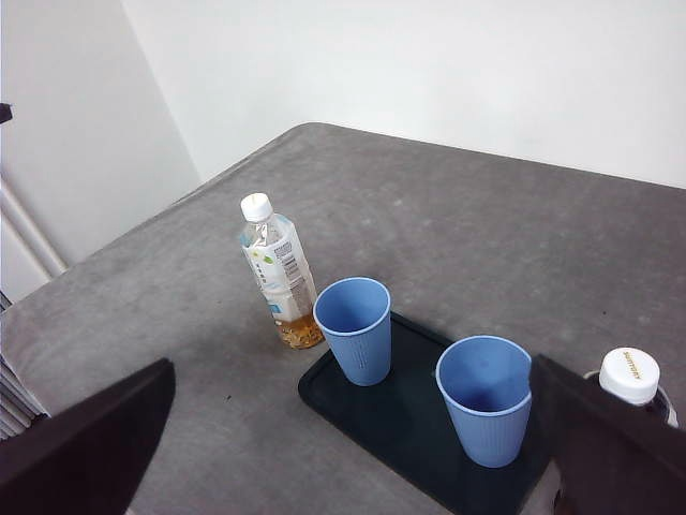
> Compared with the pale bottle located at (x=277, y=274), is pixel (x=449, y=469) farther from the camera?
Nope.
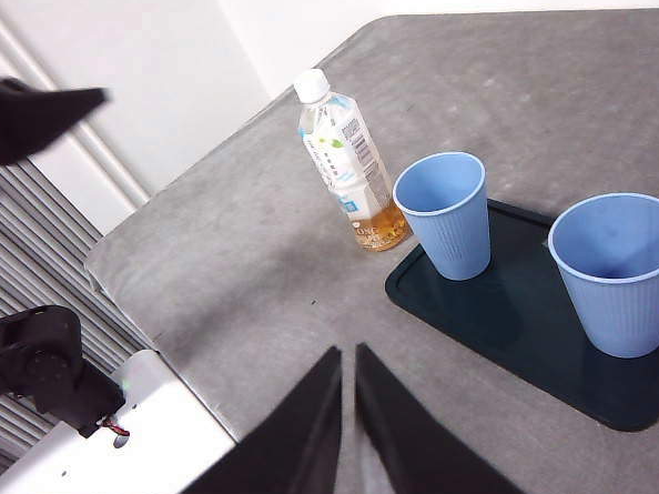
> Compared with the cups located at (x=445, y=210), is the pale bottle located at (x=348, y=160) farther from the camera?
Yep.
